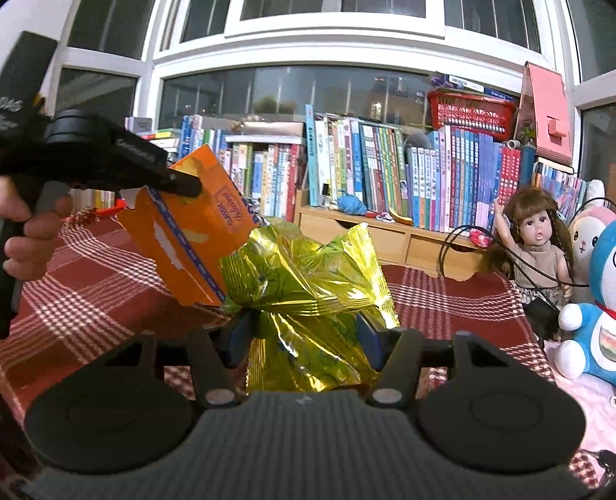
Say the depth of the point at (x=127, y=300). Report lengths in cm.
Depth: 33 centimeters.

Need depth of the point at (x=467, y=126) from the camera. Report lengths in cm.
That's 53 centimeters.

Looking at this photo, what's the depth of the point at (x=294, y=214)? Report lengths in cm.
Depth: 66 centimeters.

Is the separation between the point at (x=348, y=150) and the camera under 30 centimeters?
no

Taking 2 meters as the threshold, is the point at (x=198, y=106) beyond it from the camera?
no

